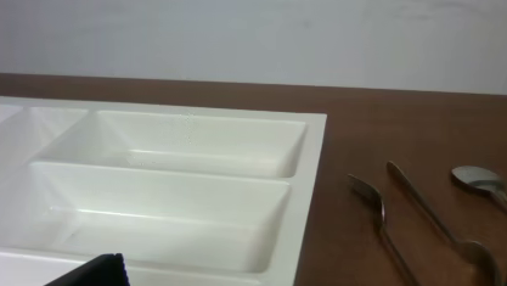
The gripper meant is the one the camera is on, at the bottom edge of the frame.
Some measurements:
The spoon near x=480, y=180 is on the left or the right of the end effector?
Right.
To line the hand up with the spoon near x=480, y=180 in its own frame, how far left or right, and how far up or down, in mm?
Right by 171 millimetres / down by 143 millimetres.
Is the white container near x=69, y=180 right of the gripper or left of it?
Left.
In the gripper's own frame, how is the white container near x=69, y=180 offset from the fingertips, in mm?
Left by 223 millimetres / down by 120 millimetres / forward by 233 millimetres.
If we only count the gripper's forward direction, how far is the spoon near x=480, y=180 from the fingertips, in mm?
273 millimetres.
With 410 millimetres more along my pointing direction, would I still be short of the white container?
No.
